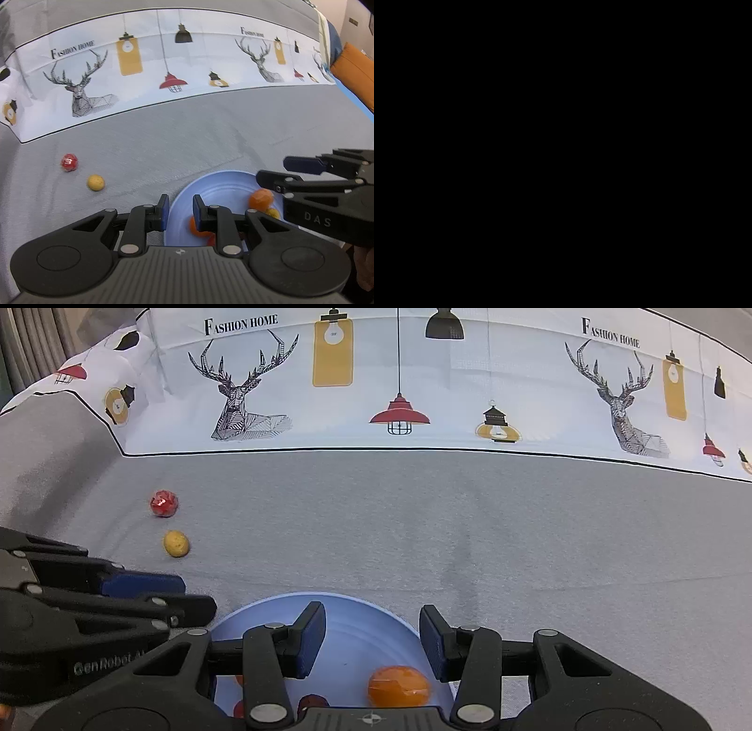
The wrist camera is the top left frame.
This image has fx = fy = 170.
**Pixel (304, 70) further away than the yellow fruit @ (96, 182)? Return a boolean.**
True

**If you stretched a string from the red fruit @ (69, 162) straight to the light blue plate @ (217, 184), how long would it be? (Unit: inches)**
About 9.9 in.

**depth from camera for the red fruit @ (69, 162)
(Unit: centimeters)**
About 25.5 cm.

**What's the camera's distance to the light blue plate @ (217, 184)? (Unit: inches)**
About 10.3 in.

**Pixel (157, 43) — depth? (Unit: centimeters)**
About 41.4 cm.

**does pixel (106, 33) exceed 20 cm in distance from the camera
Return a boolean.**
True

